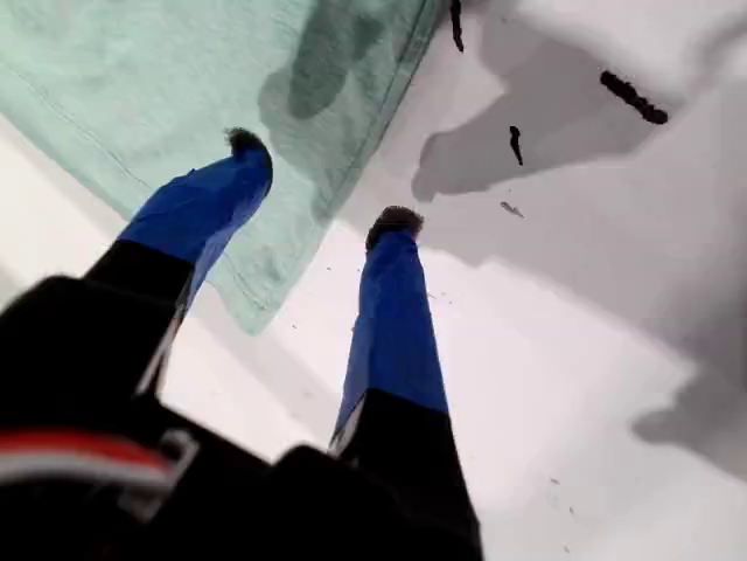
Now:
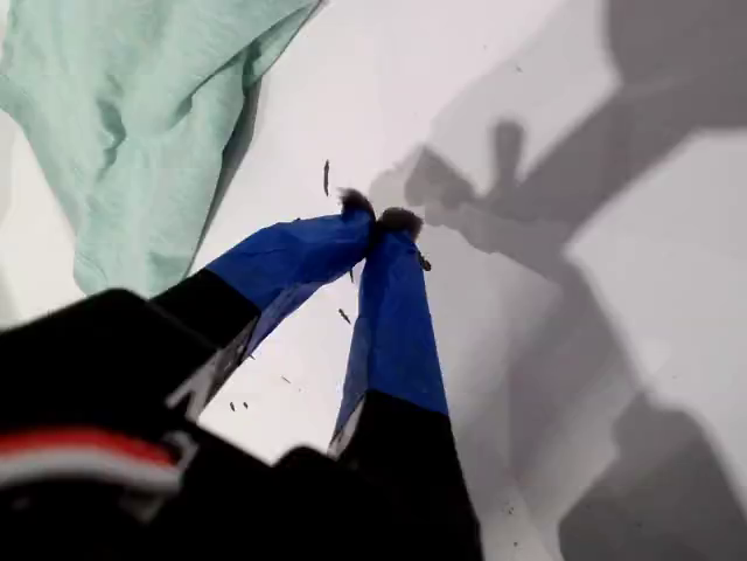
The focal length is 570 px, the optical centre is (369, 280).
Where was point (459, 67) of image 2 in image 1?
out of view
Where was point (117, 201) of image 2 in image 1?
[146, 153]
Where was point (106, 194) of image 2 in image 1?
[129, 148]
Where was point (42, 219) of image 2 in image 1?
[53, 196]
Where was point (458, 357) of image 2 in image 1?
[696, 226]
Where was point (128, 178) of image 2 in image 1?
[151, 119]
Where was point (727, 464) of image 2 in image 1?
out of view
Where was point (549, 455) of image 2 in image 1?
out of view
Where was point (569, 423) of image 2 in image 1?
out of view
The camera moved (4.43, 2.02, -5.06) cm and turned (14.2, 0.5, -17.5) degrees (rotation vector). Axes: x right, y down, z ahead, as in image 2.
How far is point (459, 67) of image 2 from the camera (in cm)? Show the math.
Match in image 1: out of view, so can't triangulate
Estimated depth ≈ 16.7 cm
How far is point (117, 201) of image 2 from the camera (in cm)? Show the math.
Match in image 1: (146, 153)
Lens distortion: small
Corrected for the turn = (146, 153) rotated by (-14.2, -0.5, 17.5) degrees = (175, 235)
Disparity in x = 175 - 117 = 58 px
Pixels from centre = 175 - 369 = -194 px
Depth = (focal length * move right - pixels from centre * move ahead) / disparity = (570 * 4.43 - (-194) * (-5.06)) / 58 = (2525.1 - 981.64) / 58 = 1543.46 / 58 = 26.6 cm
